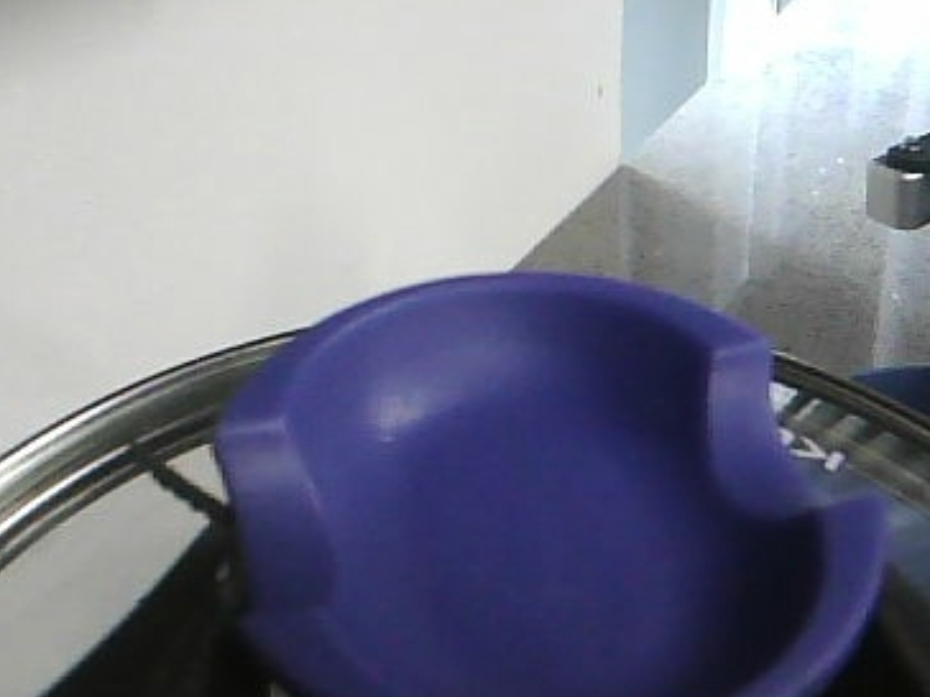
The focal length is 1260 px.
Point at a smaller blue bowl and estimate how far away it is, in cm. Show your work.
Pixel: (545, 557)
Edges: (245, 575), (816, 488)
Span in pixels = √((816 - 245)² + (575 - 488)²) = 578 px
Actual span ≈ 4.8 cm
Depth = focal length × actual span / span in pixels = 1260 × 4.8 / 578 = 10.5 cm
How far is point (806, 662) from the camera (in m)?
0.088
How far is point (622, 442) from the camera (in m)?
0.117
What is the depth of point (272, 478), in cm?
10.4
